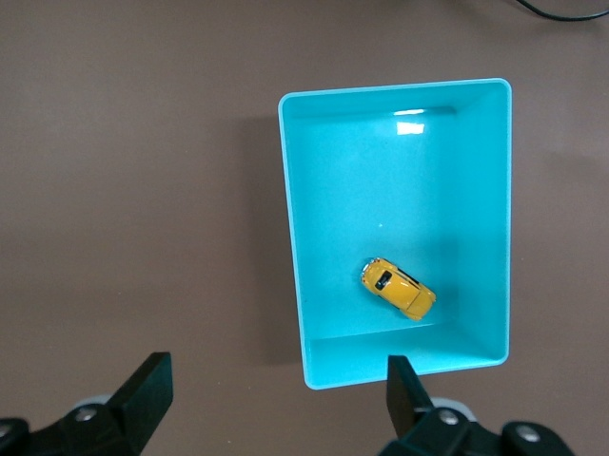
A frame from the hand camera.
> Is the car to the gripper's left or to its right? Use a full sentence.
From the hand's current position, the car is to the right.
> How far forward must the end effector still travel before its fingertips draw level with the car? Use a full sentence.
Depth-wise, along the approach, the car lies in front of the fingers by 30.7 cm.
